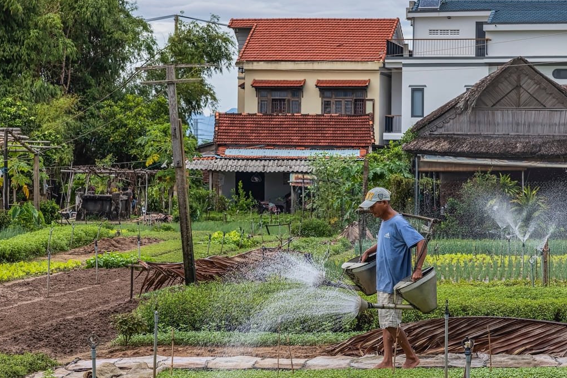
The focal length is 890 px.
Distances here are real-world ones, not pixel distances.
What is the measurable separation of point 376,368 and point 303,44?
36.3 m

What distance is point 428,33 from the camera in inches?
1760

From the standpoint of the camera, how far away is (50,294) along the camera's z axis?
52.8 feet

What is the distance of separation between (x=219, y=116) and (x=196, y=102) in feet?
29.9

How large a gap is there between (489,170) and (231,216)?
10484mm

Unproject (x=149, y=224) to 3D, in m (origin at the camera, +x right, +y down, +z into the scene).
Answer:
(-4.53, 1.21, 30.58)

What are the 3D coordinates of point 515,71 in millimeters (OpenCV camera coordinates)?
(7250, -3667, 27506)

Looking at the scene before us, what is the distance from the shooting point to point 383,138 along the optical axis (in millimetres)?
42582

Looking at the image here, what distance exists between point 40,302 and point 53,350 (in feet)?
13.5

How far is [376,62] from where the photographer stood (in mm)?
42019

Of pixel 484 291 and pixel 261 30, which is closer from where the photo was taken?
pixel 484 291

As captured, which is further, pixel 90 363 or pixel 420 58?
pixel 420 58

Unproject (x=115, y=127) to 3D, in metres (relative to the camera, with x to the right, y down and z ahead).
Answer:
(-7.51, -2.75, 40.69)

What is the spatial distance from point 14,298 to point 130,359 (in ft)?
19.2

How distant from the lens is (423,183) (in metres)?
25.2

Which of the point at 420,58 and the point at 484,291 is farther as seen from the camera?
the point at 420,58

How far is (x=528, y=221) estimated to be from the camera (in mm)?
22728

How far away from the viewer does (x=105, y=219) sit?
32.1m

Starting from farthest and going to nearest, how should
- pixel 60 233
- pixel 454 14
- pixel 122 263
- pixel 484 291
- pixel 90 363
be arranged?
pixel 454 14 → pixel 60 233 → pixel 122 263 → pixel 484 291 → pixel 90 363

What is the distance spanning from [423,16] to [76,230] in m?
25.7

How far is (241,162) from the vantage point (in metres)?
35.2

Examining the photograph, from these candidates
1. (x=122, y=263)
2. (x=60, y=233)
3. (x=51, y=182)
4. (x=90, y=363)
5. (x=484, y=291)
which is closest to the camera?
(x=90, y=363)

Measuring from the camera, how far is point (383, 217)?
946cm
